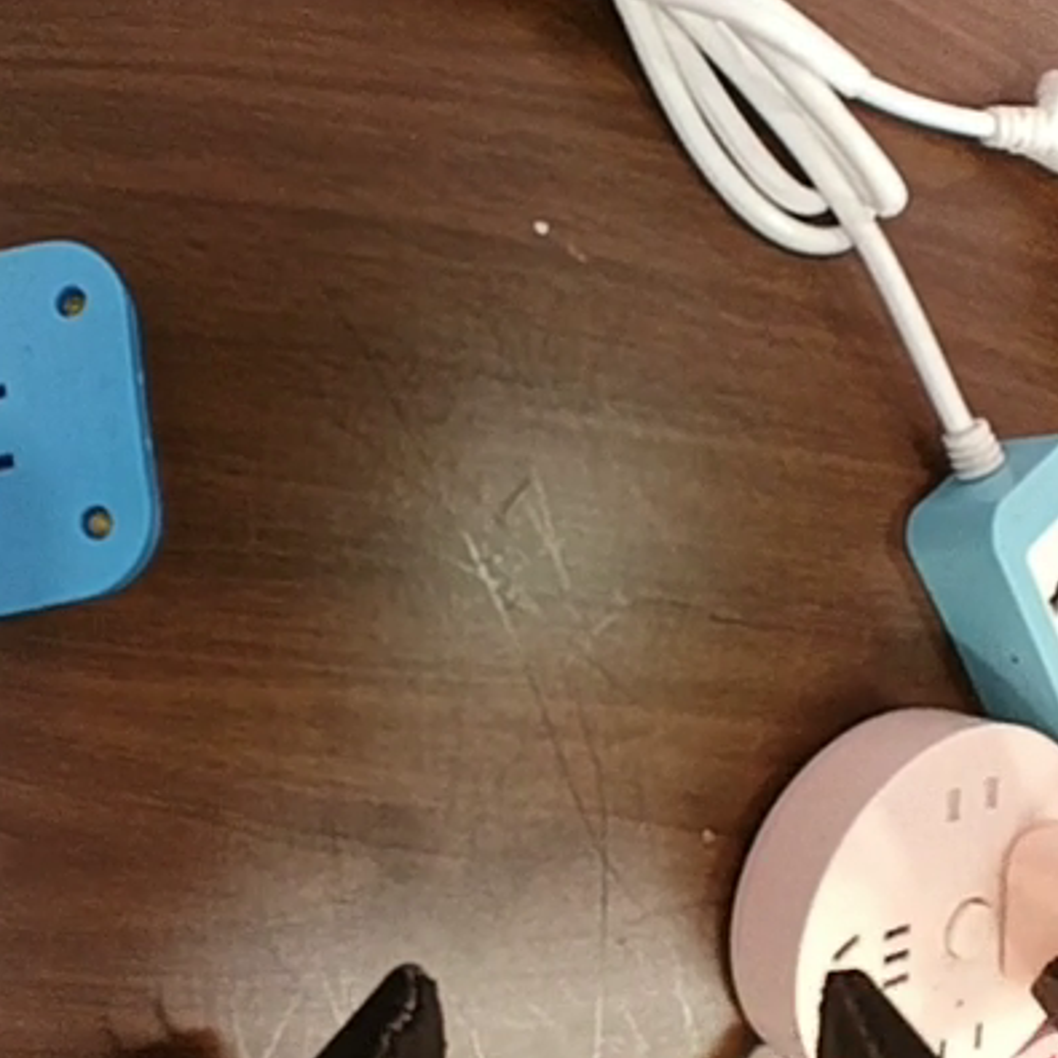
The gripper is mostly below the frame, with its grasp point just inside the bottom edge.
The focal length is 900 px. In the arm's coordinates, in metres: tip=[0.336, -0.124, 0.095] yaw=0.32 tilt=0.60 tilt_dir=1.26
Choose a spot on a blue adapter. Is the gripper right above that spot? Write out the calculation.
Blue adapter: at (4, 435)
Going straight down, the gripper lands at: (461, 824)
Error right in the image ≈ -0.089 m
Error up in the image ≈ 0.073 m
Image right, in the arm's axes = (cos(yaw), sin(yaw)) = (cos(0.32), sin(0.32)) = (0.949, 0.315)
Image up, in the arm's axes = (-sin(yaw), cos(yaw)) = (-0.315, 0.949)
Move = error right × image right + error up × image up = -0.089 × (0.949, 0.315) + 0.073 × (-0.315, 0.949) = (-0.107, 0.041) m
Target = tip + move = (0.336, -0.124) + (-0.107, 0.041) = (0.229, -0.083) m
Distance to move = √((-0.107)² + 0.041²) = 0.115 m
Lined up (within 0.02 m)? 0.115 ≥ 0.02, so no
